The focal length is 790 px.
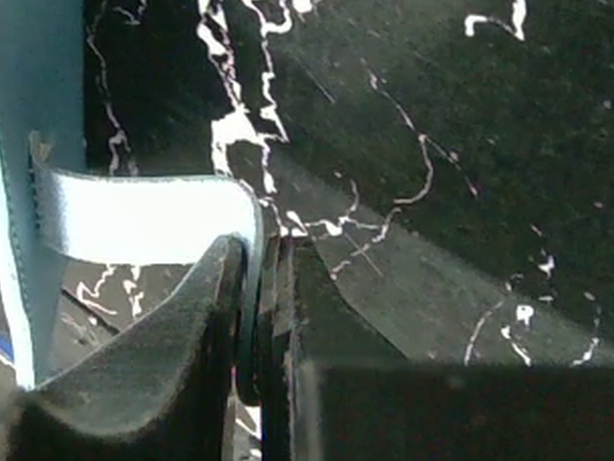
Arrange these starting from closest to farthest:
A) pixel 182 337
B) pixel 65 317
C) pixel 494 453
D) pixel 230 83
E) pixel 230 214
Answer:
pixel 494 453 < pixel 182 337 < pixel 230 214 < pixel 230 83 < pixel 65 317

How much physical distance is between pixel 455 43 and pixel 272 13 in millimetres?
40

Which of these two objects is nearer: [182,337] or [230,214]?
[182,337]

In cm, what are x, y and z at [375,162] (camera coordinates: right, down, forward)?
(1.3, -1.4, 15.6)

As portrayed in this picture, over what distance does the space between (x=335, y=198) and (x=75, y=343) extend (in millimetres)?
169

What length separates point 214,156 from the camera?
0.19 meters

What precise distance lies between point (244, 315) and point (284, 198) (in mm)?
74

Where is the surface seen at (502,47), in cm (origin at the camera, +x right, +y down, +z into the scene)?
(3.2, -3.0, 12.6)

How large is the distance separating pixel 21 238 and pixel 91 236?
0.045 ft

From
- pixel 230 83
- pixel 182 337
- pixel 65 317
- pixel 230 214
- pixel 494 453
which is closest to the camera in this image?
pixel 494 453

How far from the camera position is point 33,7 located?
0.495 ft

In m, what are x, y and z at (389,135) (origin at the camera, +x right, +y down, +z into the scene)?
(0.016, -0.018, 0.151)

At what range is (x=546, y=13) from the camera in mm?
119

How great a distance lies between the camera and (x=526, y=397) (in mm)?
34

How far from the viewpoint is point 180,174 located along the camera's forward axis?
19.8 cm

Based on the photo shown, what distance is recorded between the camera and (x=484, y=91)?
0.435 feet

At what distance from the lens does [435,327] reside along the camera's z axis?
171 mm

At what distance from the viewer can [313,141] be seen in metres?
0.16

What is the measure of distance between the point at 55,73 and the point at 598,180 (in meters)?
0.11

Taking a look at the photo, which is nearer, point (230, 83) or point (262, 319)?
point (262, 319)

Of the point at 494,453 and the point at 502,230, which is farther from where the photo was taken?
the point at 502,230

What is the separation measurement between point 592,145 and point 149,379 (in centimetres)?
8.2

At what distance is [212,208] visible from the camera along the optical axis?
0.15m
